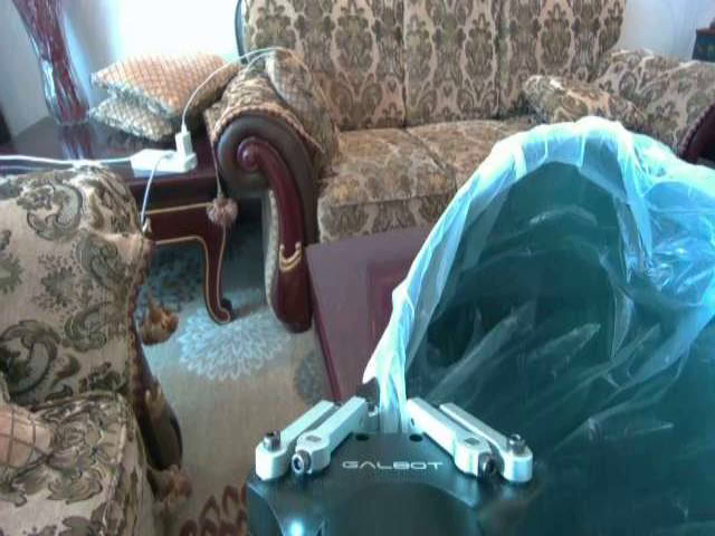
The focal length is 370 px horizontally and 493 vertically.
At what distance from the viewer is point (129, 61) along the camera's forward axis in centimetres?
145.6

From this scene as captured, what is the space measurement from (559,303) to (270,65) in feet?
4.060

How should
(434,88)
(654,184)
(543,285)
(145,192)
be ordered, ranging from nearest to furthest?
1. (654,184)
2. (543,285)
3. (145,192)
4. (434,88)

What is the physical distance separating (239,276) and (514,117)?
1.545 metres

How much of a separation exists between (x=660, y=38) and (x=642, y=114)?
3.975ft

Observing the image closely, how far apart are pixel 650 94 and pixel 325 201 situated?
64.48 inches

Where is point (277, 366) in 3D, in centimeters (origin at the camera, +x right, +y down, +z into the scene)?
(-31.0, 26.3, 133.2)

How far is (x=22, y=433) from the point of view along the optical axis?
537 millimetres

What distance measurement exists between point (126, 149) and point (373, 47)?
3.641 ft

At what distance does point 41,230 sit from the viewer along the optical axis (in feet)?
2.130

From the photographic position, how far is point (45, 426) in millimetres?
561

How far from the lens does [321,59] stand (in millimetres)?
1665

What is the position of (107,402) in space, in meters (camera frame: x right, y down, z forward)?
(-0.450, 0.174, 0.638)

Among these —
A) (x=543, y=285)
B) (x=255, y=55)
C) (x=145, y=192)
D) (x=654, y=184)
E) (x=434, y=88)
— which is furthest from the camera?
(x=434, y=88)

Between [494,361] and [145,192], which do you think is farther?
[145,192]

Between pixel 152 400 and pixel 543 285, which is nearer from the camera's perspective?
pixel 543 285

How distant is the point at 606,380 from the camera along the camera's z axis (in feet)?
0.879

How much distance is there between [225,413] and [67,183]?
0.703 metres

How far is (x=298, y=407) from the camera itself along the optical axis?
1221 millimetres

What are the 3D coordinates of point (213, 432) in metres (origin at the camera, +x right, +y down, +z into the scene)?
(-0.472, 0.386, 1.152)

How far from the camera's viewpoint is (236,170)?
119.6cm

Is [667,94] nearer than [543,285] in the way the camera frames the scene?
No

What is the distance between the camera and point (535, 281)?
0.278 m
